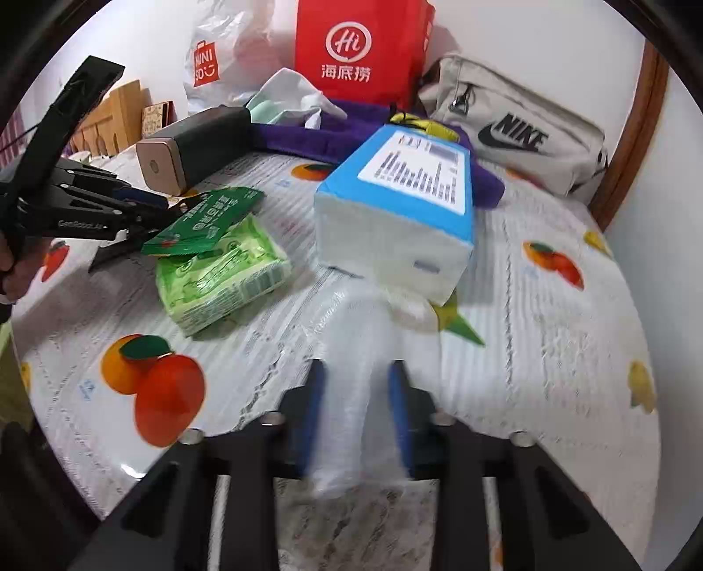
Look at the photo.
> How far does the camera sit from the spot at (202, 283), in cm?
It's roughly 12 cm from the lens.
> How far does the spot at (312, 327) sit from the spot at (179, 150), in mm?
roughly 216 mm
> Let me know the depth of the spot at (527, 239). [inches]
Approximately 9 in.
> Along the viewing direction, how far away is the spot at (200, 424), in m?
Its depth is about 0.10 m.
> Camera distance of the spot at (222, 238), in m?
The depth is 0.15 m.
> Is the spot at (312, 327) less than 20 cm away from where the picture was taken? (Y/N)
Y
